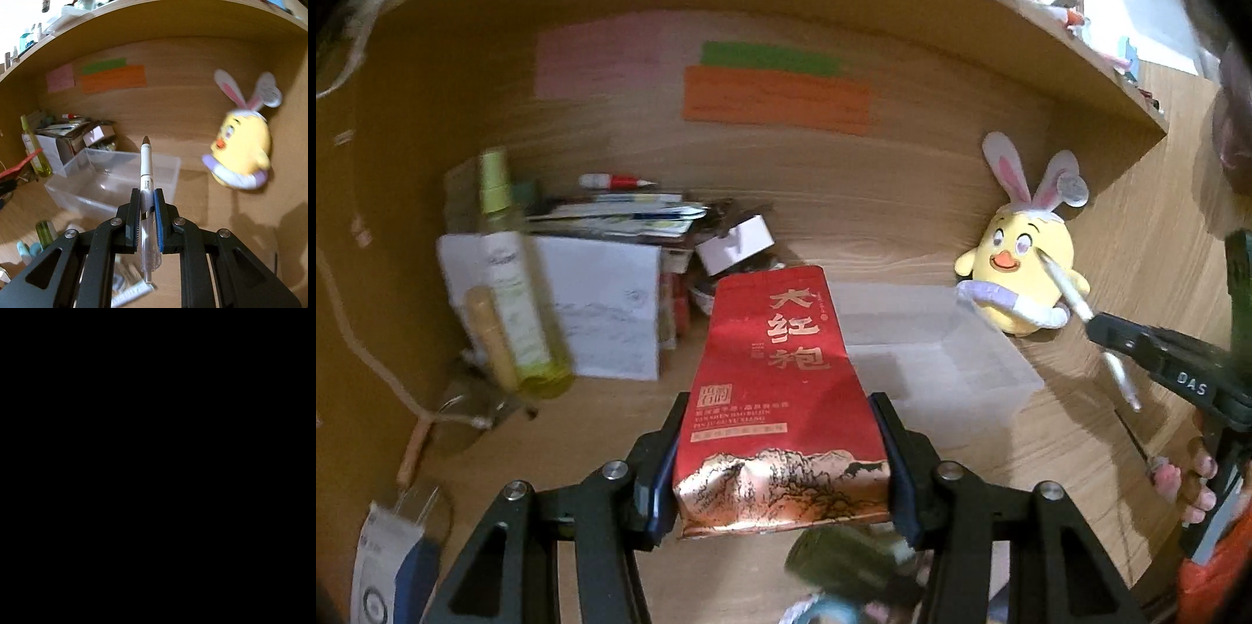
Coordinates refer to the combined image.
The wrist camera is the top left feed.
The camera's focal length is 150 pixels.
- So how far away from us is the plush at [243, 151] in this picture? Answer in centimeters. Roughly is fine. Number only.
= 24
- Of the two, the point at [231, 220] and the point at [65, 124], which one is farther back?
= point at [65, 124]
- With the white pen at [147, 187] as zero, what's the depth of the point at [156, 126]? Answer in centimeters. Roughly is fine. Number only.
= 30
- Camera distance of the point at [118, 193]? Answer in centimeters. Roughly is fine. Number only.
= 33
